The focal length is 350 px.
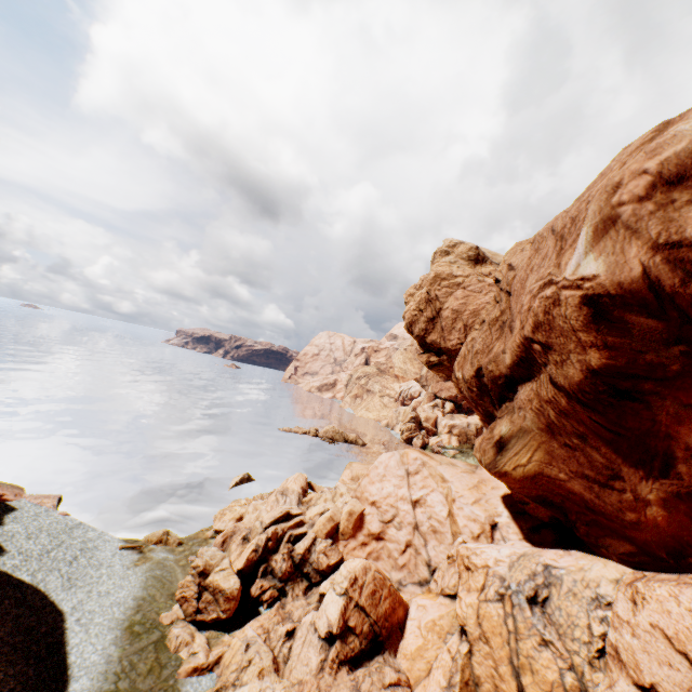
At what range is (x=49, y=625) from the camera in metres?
15.5

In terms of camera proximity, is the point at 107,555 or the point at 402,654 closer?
the point at 402,654

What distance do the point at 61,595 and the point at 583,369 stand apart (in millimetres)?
25431

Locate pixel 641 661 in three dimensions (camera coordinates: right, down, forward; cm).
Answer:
(833, 887, 974)

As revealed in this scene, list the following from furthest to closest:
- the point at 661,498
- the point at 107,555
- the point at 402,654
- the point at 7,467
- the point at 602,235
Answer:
1. the point at 7,467
2. the point at 107,555
3. the point at 402,654
4. the point at 661,498
5. the point at 602,235

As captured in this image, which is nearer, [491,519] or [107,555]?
[491,519]

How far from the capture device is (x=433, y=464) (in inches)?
850

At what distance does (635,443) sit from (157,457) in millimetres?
43830

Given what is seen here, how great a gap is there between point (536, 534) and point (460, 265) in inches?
1998

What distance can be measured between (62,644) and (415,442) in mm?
68289

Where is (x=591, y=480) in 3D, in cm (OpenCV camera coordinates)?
(849, 464, 1194)

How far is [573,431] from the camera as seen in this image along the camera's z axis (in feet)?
39.7

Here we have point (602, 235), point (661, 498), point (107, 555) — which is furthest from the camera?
point (107, 555)

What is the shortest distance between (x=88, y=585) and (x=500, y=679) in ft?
66.5

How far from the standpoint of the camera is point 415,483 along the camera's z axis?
70.7ft

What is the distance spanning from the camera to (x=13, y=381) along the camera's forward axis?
58938 mm

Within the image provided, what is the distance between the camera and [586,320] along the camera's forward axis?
1033 centimetres

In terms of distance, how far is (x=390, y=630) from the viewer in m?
16.3

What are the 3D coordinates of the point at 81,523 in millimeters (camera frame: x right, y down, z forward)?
(-19257, 12956, 25203)

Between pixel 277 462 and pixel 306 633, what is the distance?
33.0 meters

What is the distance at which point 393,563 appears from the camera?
20625 mm

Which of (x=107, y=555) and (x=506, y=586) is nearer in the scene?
(x=506, y=586)

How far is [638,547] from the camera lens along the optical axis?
11.5 metres
